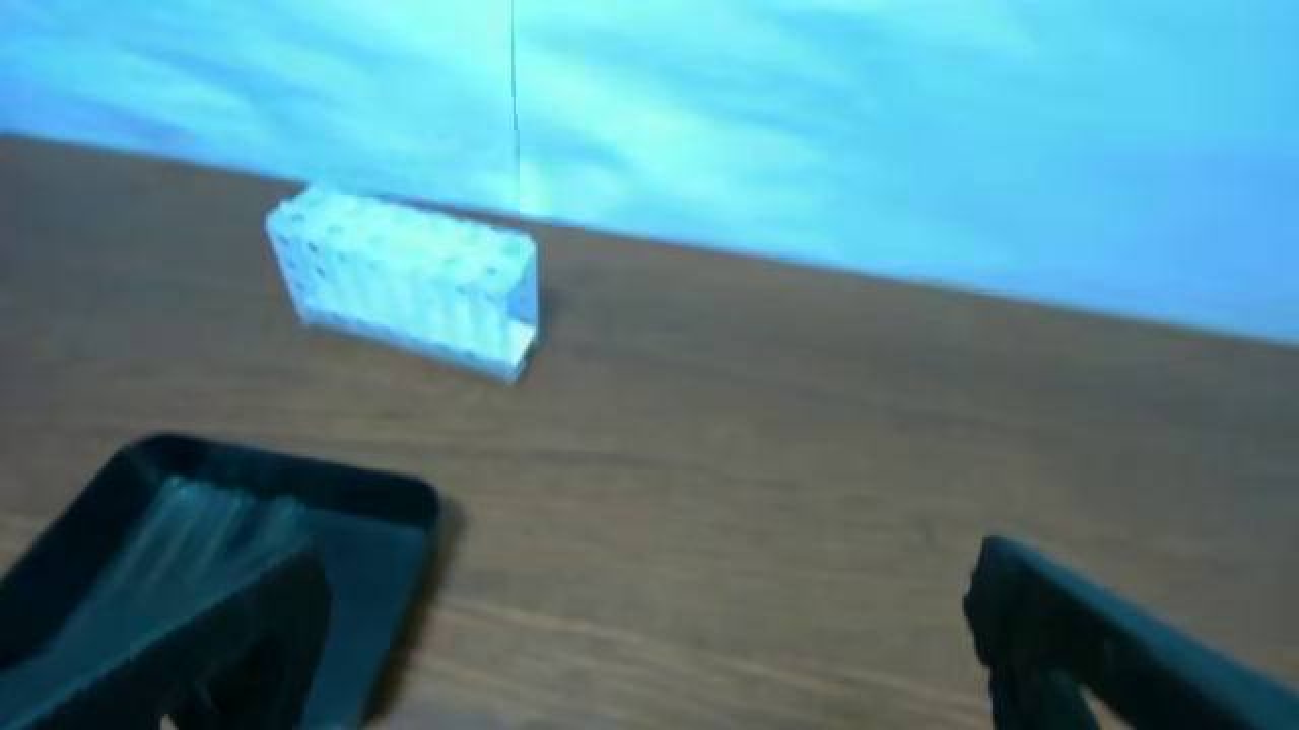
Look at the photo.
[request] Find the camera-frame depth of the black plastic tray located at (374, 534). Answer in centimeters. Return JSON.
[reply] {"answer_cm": 38.5}
